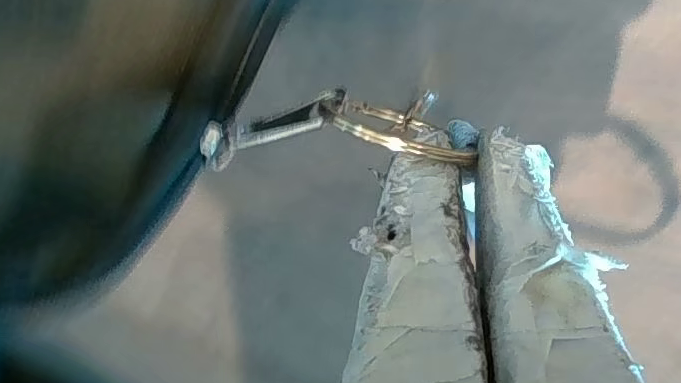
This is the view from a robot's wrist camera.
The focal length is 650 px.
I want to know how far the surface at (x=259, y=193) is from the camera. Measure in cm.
35.7 cm

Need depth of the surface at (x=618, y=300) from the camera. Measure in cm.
33.3 cm

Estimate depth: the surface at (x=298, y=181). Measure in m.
0.346 m

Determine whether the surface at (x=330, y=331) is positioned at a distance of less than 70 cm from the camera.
Yes

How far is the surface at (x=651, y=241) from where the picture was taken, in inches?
12.1 in

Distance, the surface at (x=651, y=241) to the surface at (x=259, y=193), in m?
0.206 m

